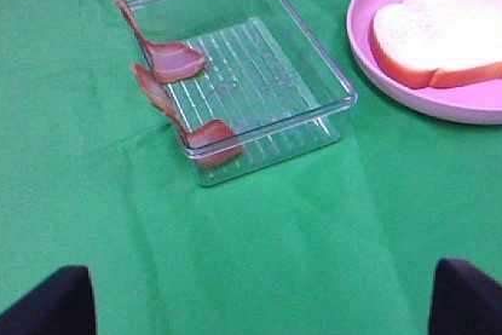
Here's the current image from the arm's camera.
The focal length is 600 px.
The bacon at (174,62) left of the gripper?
Yes.
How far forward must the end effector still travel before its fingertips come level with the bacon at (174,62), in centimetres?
42.4 cm more.
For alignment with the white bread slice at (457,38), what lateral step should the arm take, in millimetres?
Maybe 172 mm to the right.
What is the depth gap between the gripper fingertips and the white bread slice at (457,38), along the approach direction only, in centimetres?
Looks like 40.1 cm.
